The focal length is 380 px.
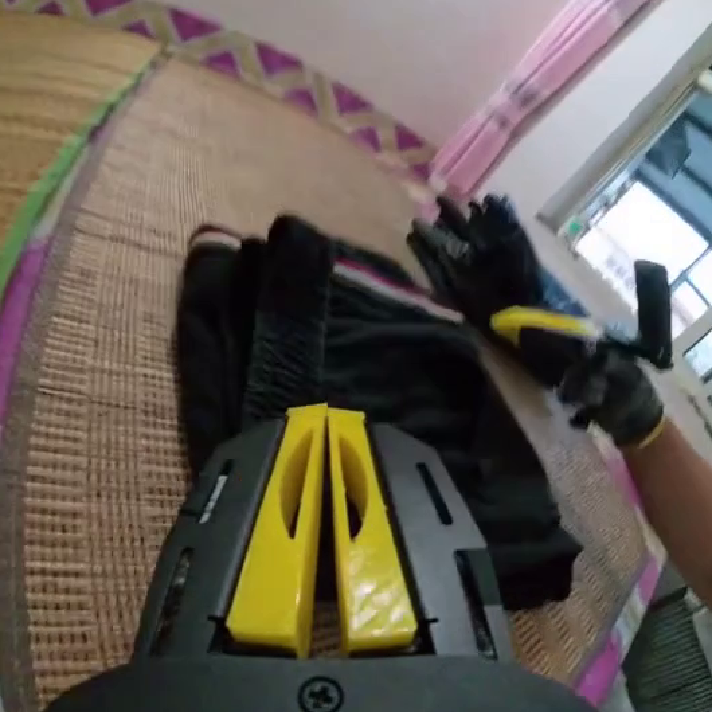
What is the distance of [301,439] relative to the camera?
0.105m

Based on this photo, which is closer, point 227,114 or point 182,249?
point 182,249

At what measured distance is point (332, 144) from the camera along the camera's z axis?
1.087 metres

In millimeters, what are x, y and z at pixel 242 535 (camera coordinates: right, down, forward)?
(-24, 38, 72)

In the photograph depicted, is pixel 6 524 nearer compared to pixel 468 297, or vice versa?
pixel 6 524

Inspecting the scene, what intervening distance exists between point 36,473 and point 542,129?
2143 millimetres

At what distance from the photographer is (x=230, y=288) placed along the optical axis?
249 mm

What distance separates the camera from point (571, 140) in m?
1.455

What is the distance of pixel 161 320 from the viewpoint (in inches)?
9.83

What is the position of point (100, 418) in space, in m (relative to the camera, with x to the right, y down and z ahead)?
(-0.140, 0.031, 0.175)

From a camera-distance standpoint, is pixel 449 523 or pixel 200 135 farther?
pixel 200 135

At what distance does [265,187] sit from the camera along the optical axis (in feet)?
1.649

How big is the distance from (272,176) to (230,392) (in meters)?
0.459

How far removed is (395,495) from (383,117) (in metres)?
2.103

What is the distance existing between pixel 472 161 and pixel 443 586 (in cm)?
205.3

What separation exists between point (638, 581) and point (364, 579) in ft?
2.360

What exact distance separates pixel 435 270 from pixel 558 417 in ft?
1.150

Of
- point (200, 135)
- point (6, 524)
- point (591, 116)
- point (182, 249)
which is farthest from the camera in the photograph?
point (591, 116)

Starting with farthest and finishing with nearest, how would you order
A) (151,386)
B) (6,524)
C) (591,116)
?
(591,116)
(151,386)
(6,524)

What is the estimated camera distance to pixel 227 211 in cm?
39.2

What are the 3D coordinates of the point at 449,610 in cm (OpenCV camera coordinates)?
(1.8, 4.6, 5.8)

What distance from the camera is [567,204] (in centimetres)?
153.0

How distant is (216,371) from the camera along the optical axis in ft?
0.707
